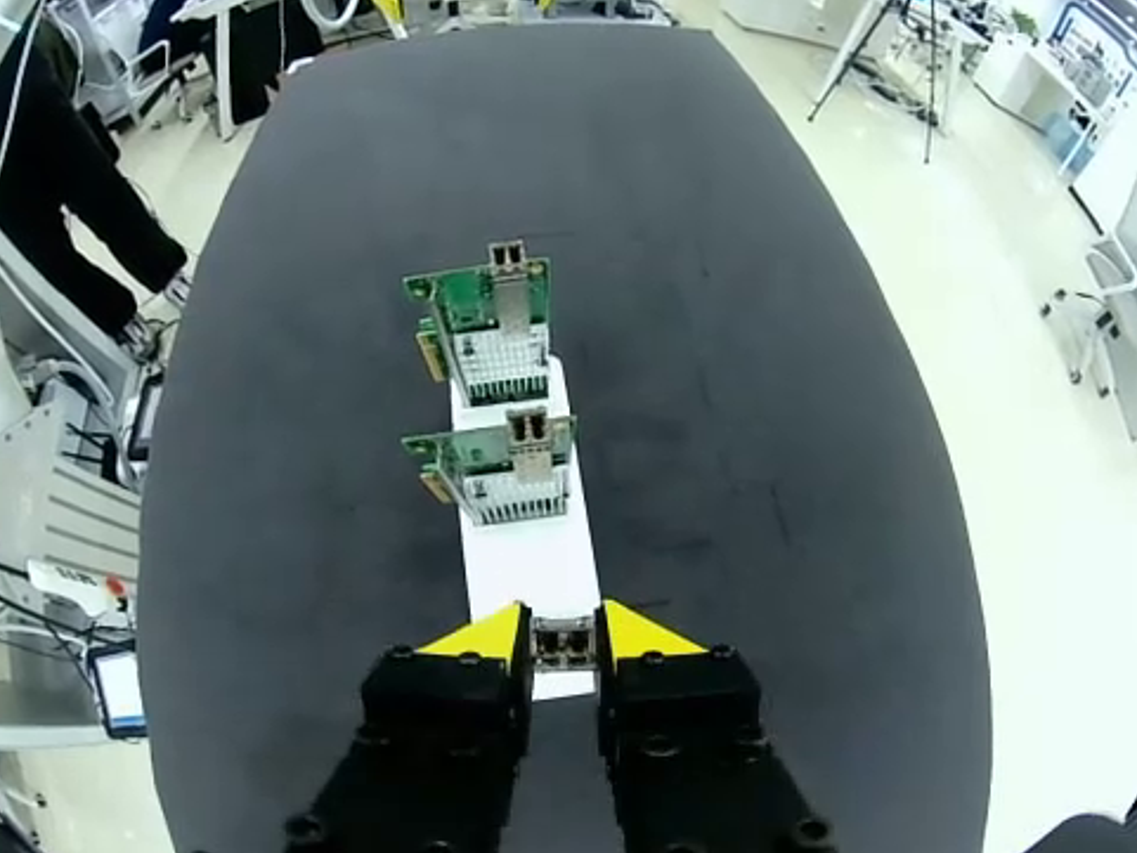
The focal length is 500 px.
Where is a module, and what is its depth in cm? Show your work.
Location: (483, 331)
Edge pixels: (417, 335), (548, 316)
Size in pixels = √((548 − 417)² + (335 − 316)²) = 132 px
Physical size ≈ 6.7 cm
Distance = focal length × physical size / size in pixels = 500 × 6.7 / 132 = 25.4 cm
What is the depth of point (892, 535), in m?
0.313
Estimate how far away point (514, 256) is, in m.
0.203
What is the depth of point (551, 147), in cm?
45.5
